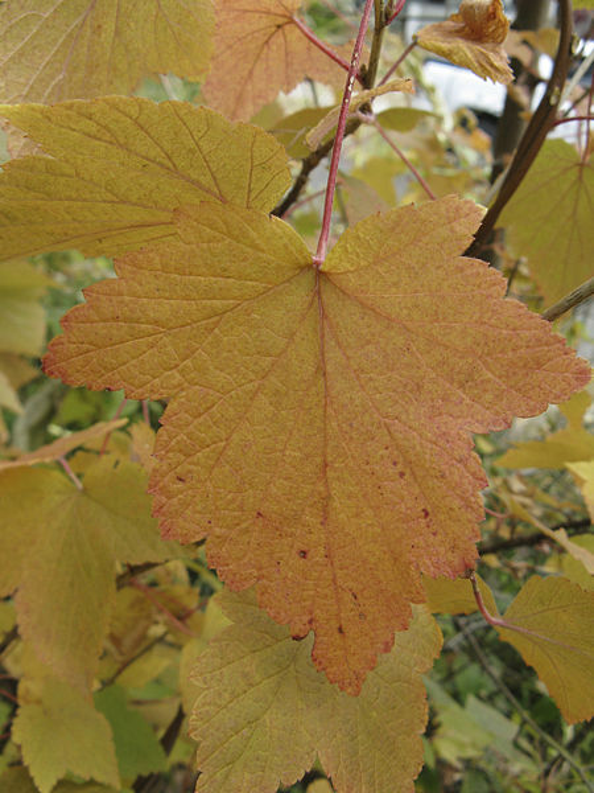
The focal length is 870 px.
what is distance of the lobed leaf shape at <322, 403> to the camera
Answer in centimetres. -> Approximately 14.1 centimetres.
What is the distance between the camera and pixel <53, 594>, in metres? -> Around 0.208 metres.
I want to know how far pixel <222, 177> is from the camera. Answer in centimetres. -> Around 14.6 centimetres.
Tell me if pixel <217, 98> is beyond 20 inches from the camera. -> no
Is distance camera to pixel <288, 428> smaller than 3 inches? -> no
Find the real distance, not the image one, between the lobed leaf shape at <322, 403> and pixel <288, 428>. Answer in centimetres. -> Approximately 0.7 centimetres.
